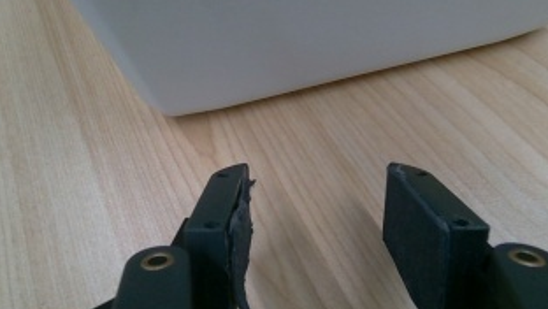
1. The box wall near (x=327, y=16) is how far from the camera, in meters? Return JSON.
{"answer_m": 0.109}
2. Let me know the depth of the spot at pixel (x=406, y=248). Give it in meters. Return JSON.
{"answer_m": 0.080}
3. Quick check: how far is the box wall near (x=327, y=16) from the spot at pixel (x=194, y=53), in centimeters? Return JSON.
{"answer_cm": 3.9}
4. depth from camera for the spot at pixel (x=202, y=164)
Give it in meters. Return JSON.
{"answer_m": 0.131}
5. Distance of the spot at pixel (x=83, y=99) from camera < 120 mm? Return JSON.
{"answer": false}
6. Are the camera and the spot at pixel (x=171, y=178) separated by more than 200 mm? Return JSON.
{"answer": false}
